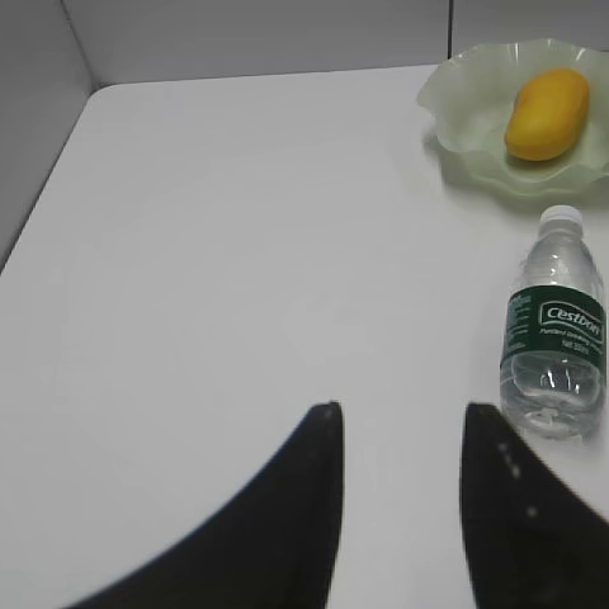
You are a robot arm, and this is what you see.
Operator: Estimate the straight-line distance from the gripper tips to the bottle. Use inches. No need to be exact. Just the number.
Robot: 10
